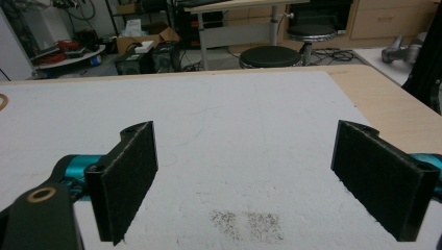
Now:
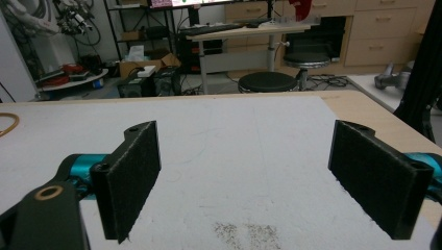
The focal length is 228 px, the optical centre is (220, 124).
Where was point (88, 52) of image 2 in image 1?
[83, 27]
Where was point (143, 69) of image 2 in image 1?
[140, 44]
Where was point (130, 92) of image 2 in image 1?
[128, 69]
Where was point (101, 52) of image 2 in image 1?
[97, 27]
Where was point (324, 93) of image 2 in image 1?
[330, 68]
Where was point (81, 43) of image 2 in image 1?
[75, 17]
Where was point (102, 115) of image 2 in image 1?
[95, 94]
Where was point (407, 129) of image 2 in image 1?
[420, 107]
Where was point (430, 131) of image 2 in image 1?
[436, 107]
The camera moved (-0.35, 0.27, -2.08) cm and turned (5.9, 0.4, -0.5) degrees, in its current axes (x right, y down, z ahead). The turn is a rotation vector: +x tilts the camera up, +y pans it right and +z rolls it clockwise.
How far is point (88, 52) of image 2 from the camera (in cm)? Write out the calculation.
Same point in image 1: (83, 27)
Lens distortion: small
Without the rotation = (83, 27) rotated by (-5.9, -0.4, 0.5) degrees = (87, 52)
Shift in x = 87 − 88 = -1 px, too small to triangulate
Depth by eye ≈ 305.9 cm
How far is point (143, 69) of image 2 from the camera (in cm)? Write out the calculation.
Same point in image 1: (140, 44)
Lens distortion: small
Without the rotation = (140, 44) rotated by (-5.9, -0.4, 0.5) degrees = (141, 69)
Shift in x = 141 − 143 = -2 px, too small to triangulate
Depth by eye ≈ 176.4 cm
